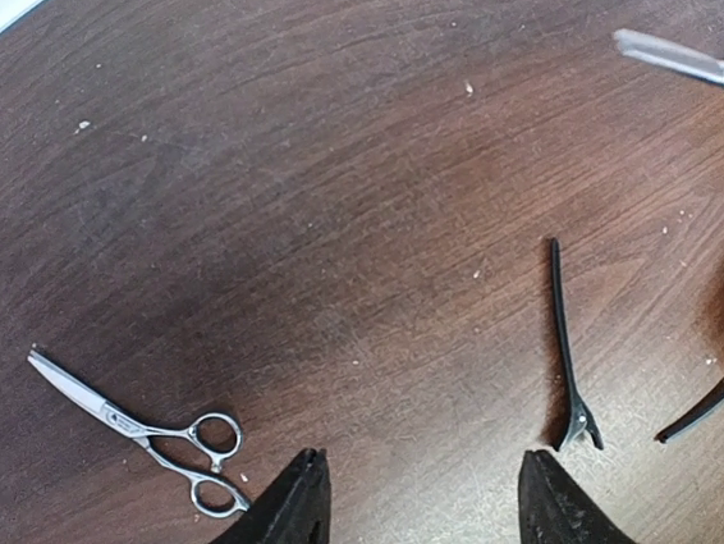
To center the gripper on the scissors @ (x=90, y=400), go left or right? left
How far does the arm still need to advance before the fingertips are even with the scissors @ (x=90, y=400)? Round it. ~6 cm
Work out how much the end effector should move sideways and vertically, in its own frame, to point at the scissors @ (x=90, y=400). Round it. left 18 cm; down 6 cm
